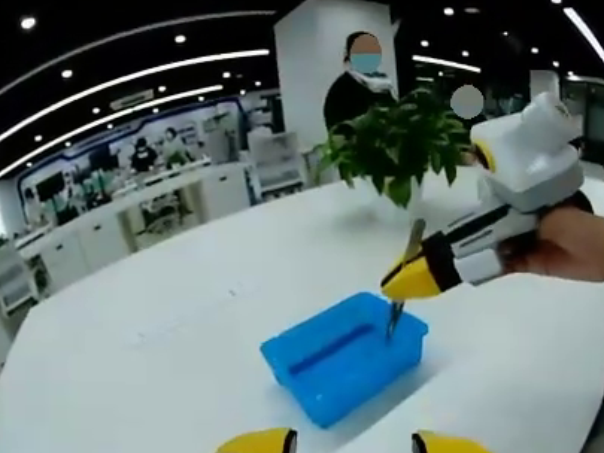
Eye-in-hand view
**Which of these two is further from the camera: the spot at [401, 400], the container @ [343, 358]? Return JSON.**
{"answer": "container @ [343, 358]"}

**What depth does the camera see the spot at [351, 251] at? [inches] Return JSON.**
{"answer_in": 26.3}

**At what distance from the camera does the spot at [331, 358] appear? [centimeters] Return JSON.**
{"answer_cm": 37.0}

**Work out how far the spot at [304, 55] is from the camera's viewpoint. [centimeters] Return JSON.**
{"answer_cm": 308.6}

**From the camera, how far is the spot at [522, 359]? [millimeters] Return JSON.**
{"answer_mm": 288}

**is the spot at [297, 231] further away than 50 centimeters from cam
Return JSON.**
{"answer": true}

